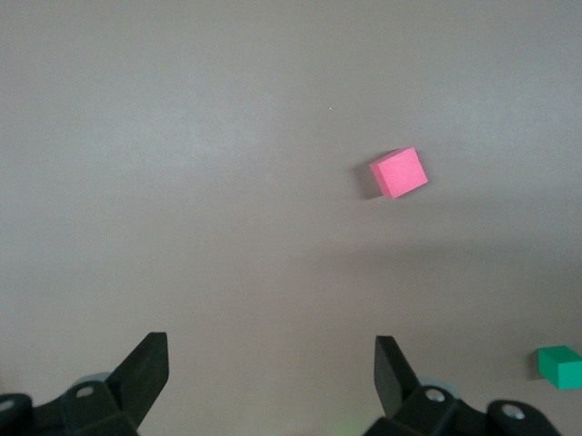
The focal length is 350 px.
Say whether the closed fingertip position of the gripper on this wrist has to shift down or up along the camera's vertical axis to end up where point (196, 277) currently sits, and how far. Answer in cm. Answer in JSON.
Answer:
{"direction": "down", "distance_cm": 3.7}

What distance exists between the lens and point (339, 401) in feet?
2.174

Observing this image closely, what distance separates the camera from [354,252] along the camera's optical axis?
0.617 m

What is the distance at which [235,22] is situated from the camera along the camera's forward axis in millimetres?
559

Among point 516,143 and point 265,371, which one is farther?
point 265,371

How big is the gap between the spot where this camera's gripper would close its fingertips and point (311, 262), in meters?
0.458

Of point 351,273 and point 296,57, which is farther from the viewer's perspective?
point 351,273

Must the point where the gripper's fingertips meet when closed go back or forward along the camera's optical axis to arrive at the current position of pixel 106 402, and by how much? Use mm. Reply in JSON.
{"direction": "back", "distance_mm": 62}

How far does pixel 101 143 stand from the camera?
0.592m

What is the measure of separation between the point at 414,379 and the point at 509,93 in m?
0.614

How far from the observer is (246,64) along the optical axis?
1.867 ft

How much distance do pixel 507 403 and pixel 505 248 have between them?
599mm

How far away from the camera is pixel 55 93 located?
57.8 cm

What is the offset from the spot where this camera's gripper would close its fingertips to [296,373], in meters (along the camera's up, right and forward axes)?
(-0.221, 0.014, 0.491)

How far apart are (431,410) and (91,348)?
0.717 m

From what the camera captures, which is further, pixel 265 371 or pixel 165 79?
pixel 265 371

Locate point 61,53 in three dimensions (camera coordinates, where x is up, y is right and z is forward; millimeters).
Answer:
(275, -378, 568)

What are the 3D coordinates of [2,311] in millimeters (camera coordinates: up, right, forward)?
(-164, -536, 642)

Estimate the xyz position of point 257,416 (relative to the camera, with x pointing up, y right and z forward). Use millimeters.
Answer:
(-373, -69, 670)

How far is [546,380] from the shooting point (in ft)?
2.135

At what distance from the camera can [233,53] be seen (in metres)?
0.566

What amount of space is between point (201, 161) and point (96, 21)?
274mm

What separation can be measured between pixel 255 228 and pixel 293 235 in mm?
67

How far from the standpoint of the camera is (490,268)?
618 mm

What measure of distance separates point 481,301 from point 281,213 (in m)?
0.392
